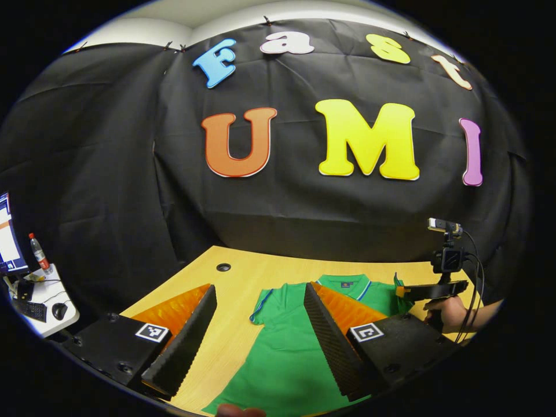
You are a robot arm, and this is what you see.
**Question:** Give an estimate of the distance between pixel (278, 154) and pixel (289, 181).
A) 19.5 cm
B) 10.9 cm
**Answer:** B

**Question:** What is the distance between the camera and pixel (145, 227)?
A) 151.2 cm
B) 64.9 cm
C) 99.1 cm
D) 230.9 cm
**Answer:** B

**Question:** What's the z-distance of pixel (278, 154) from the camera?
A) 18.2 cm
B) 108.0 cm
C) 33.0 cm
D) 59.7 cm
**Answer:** D

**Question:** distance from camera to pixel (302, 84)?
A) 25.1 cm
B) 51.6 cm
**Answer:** B

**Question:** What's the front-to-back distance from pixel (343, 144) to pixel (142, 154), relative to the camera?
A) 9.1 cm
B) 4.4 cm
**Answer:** A

